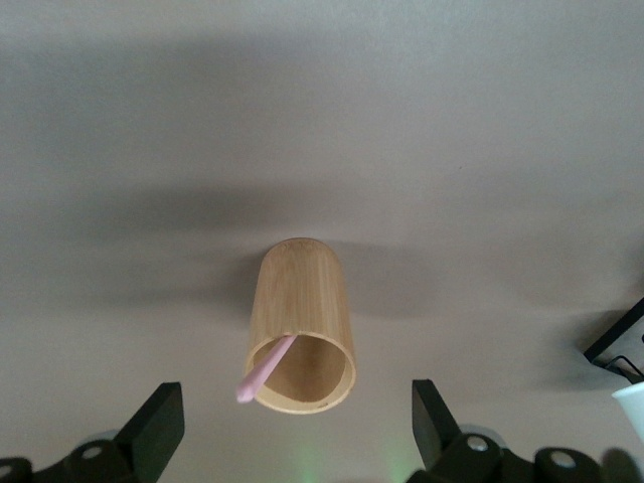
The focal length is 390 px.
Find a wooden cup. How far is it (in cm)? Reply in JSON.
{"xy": [300, 294], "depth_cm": 28.8}
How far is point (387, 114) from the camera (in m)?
0.304
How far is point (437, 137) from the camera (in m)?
0.314
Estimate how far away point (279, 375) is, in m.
0.310
